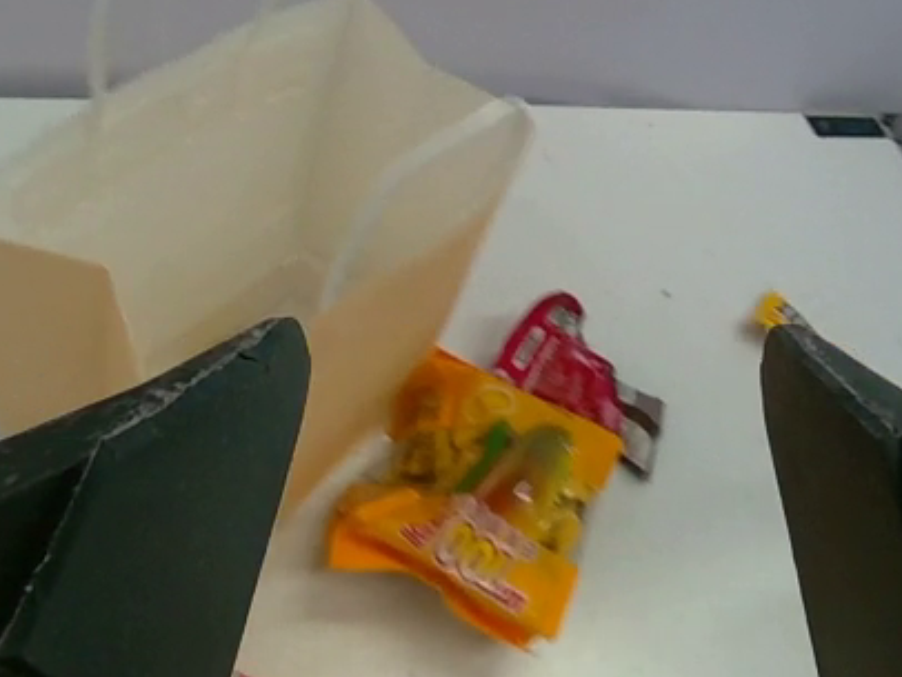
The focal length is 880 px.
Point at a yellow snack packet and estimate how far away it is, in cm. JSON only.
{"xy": [476, 511], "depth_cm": 47.1}
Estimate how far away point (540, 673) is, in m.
0.514
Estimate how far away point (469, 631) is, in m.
0.515
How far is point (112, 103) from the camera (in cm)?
33.4
